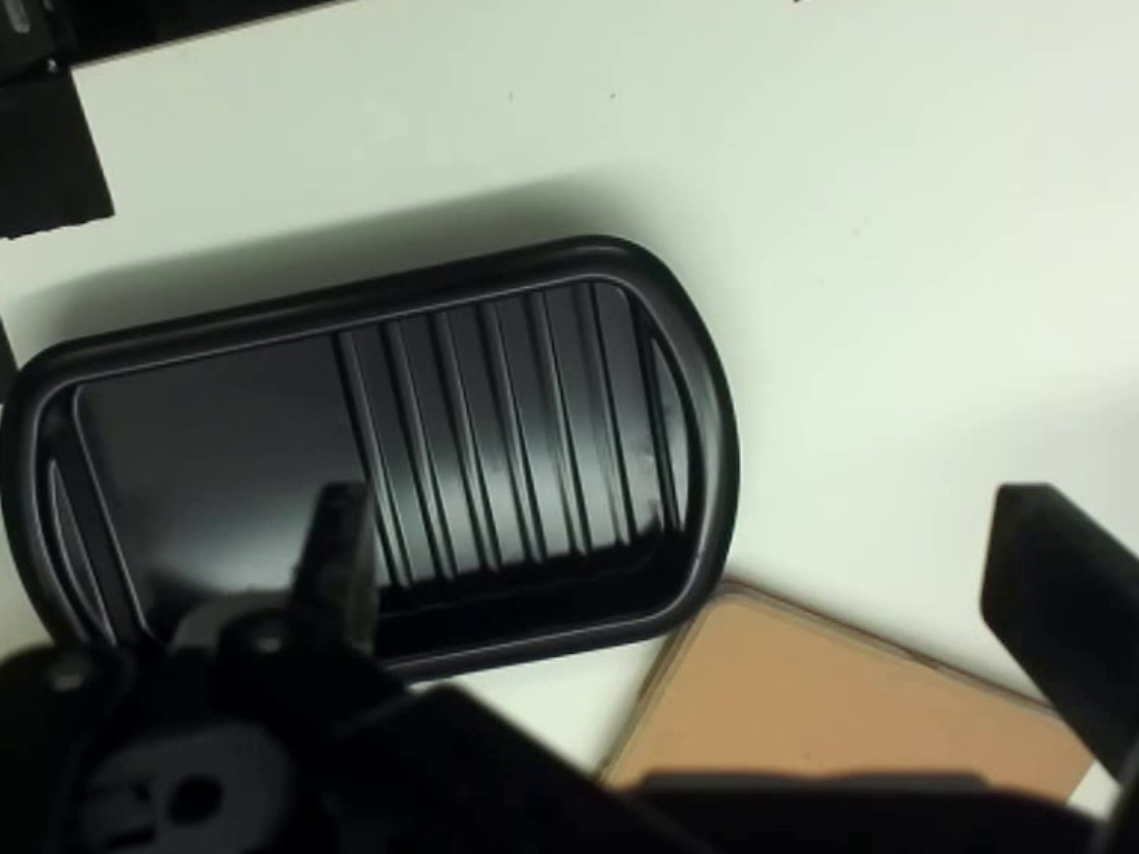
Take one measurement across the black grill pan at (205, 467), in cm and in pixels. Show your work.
Physical size ≈ 25.6 cm
Opposite edges: (15, 558), (735, 414)
Size in pixels = sqrt((735 - 15)^2 + (558 - 414)^2) = 734 px
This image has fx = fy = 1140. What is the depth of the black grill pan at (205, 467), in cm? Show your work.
Distance = focal length * physical size / size in pixels = 1140 * 25.6 / 734 = 39.8 cm
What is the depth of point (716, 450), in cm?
39.0
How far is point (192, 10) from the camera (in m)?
0.412
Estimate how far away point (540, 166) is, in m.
0.393
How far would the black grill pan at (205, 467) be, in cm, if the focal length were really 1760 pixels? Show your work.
Distance = focal length * physical size / size in pixels = 1760 * 25.6 / 734 = 61.4 cm
